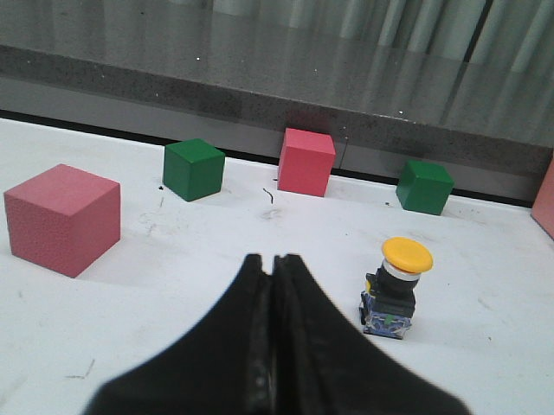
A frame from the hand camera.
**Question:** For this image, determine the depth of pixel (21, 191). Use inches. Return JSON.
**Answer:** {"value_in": 12.6}

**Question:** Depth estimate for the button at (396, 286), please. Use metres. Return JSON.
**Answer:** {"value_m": 0.319}

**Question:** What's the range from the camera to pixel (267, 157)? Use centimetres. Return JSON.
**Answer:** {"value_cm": 58.3}

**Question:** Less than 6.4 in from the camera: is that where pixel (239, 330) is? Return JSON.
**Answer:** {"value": true}

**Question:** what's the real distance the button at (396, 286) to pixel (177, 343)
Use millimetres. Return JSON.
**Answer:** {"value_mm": 272}

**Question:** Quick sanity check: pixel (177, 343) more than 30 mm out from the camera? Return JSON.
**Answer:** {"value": true}

